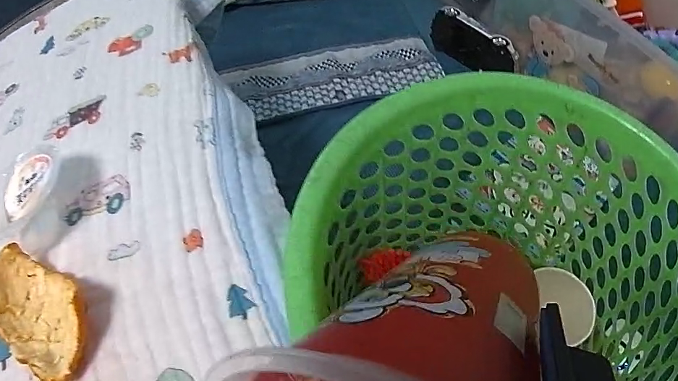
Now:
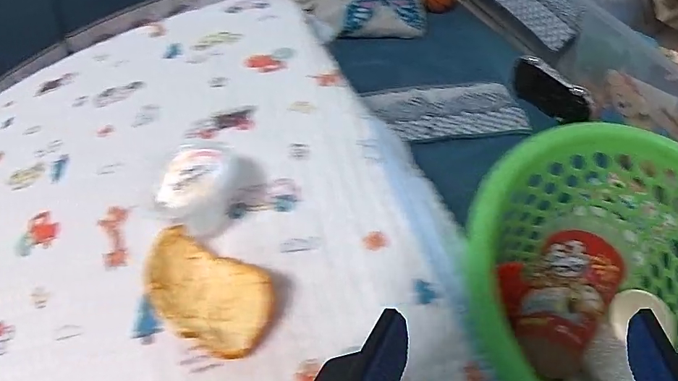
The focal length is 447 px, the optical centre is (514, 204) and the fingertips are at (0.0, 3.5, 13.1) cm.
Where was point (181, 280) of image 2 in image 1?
[22, 301]
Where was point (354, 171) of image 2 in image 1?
[185, 158]
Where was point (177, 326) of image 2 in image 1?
[16, 351]
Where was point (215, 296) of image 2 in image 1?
[49, 315]
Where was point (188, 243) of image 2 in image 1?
[26, 260]
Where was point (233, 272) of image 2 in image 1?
[62, 288]
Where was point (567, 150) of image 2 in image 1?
[437, 109]
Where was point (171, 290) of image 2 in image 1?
[13, 313]
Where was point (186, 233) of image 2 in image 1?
[22, 250]
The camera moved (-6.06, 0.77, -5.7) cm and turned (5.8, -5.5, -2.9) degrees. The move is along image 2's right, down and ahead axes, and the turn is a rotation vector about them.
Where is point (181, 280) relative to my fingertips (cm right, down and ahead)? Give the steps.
Same point in image 1: (22, 301)
Lens distortion: too large to triangulate
Depth by eye ≈ 18.6 cm
Right of the camera ≈ -17.7 cm
Down from the camera ≈ 4.0 cm
Offset = (right, down, depth) - fingertips = (-17.7, 4.0, 18.6) - (0.0, 3.5, 13.1) = (-17.7, 0.5, 5.5) cm
Would closing now pinch that exact spot? no
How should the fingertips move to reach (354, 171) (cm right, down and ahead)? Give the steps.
Same point in image 1: (185, 158)
Lens distortion: too large to triangulate
Depth by eye ≈ 27.6 cm
Right of the camera ≈ -10.3 cm
Down from the camera ≈ -2.2 cm
Offset = (right, down, depth) - fingertips = (-10.3, -2.2, 27.6) - (0.0, 3.5, 13.1) = (-10.3, -5.7, 14.5) cm
Would closing now pinch that exact spot? no
